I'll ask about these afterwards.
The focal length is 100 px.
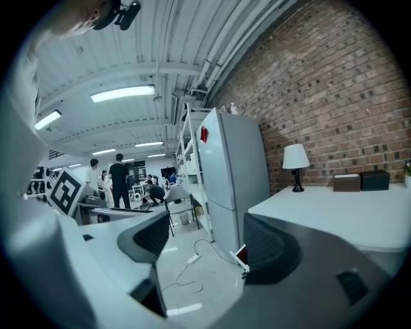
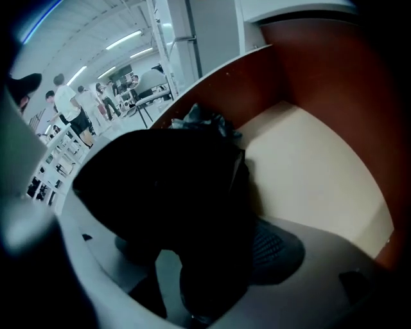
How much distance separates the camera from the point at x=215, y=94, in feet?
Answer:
0.4 ft.
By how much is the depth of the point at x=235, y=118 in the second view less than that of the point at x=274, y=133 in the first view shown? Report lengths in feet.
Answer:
2.3 ft.
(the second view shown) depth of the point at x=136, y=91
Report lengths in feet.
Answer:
3.1 ft.
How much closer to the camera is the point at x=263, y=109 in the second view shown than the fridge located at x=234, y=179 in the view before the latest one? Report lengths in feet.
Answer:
1.9 ft.
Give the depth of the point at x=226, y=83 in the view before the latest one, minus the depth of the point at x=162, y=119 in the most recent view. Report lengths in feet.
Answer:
4.2 ft.
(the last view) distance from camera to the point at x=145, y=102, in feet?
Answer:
3.0 ft.
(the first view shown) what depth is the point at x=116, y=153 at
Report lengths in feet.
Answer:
11.7 ft.
